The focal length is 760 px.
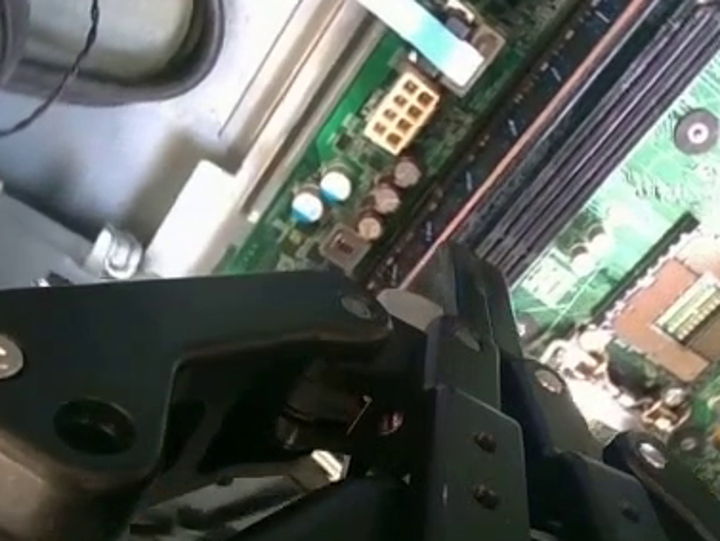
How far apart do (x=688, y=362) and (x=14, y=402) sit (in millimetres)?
202

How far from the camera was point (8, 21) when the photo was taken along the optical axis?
0.179 metres

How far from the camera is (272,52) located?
207 mm

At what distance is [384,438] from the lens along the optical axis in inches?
4.19

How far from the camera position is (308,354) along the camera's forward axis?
3.98 inches

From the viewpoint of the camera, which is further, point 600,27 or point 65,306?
point 600,27

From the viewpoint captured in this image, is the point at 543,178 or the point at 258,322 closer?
the point at 258,322

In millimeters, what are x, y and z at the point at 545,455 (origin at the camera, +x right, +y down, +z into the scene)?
(25, 25, 101)

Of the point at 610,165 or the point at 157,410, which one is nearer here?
the point at 157,410

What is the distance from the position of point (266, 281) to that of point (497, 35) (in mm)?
103

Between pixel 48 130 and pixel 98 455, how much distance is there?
6.90 inches

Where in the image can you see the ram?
(562,109)

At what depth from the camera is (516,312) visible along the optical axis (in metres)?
0.221

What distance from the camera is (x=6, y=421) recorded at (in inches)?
2.61

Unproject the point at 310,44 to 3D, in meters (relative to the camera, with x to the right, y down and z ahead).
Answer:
(-0.013, -0.059, 0.205)

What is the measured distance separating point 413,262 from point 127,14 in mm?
101

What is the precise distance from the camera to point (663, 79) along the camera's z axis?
182 mm

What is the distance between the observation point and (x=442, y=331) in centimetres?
11.9
